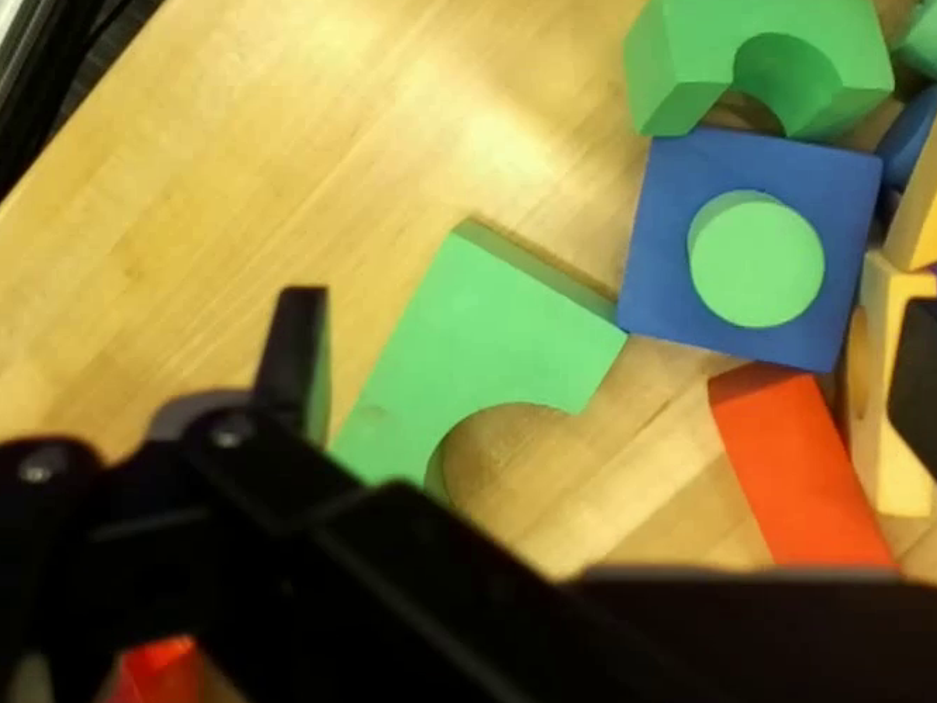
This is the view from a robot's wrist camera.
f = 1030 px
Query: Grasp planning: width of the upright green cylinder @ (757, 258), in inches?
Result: 1.5 inches
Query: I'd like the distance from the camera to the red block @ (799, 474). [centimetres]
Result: 36.1 centimetres
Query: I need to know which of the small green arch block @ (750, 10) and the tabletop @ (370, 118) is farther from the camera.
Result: the tabletop
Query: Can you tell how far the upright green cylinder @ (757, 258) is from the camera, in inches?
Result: 12.1 inches
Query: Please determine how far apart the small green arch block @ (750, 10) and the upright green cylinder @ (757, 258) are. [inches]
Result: 3.3 inches
